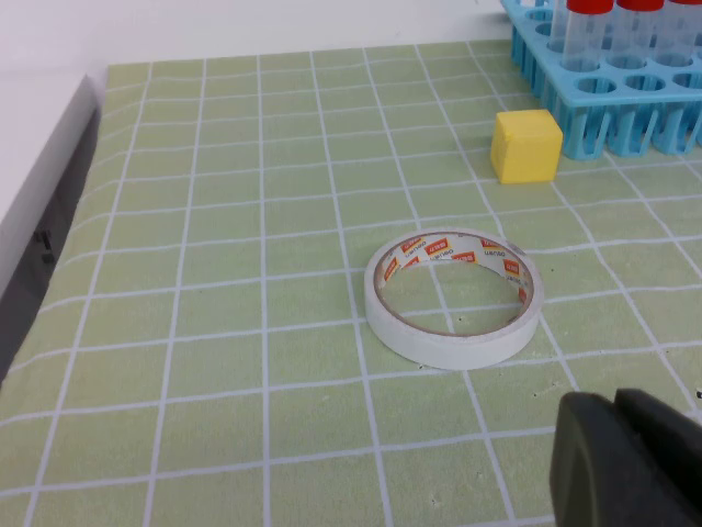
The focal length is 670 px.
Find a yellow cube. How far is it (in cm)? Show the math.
Location: (528, 139)
Edge pixels: (526, 110), (526, 181)
Size in pixels = 181 - 110 = 71 px
True size ~ 4.9 cm
Distance from the camera = focal length * true size / size in pixels = 670 * 4.9 / 71 = 46.2 cm
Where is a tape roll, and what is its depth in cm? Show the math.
Location: (432, 348)
Edge pixels: (365, 298), (543, 298)
Size in pixels = 543 - 365 = 178 px
True size ~ 9.3 cm
Distance from the camera = focal length * true size / size in pixels = 670 * 9.3 / 178 = 35.0 cm
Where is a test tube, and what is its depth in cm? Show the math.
Location: (590, 22)
Edge pixels: (566, 33), (603, 36)
Size in pixels = sqrt((603 - 566)**2 + (36 - 33)**2) = 37 px
True size ~ 2.5 cm
Distance from the camera = focal length * true size / size in pixels = 670 * 2.5 / 37 = 45.3 cm
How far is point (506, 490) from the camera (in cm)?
28.7
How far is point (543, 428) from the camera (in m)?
0.310
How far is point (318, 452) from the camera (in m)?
0.303
